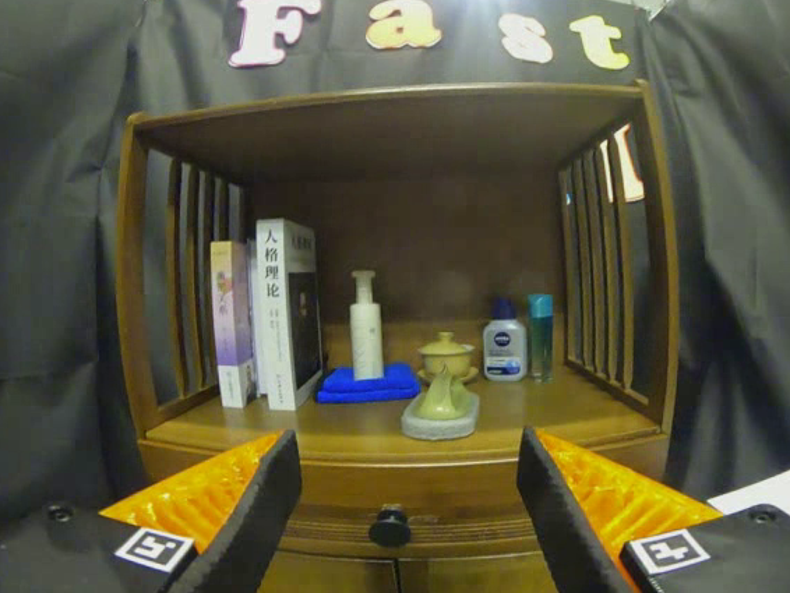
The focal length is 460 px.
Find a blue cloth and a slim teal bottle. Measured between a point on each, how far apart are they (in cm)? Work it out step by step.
Blue cloth: at (394, 387), depth ≈ 56.7 cm
Slim teal bottle: at (538, 299), depth ≈ 61.4 cm
Offset across the image ≈ 23.2 cm
Depth offset = 61.4 - 56.7 = 4.7 cm
Total distance = √(offset across the image² + depth offset²) = √(23.2² + 4.7²) = 23.7 cm
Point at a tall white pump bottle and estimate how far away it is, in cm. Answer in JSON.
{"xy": [363, 313], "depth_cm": 62.8}
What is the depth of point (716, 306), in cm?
101.1
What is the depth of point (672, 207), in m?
0.381
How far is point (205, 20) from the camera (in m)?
1.133
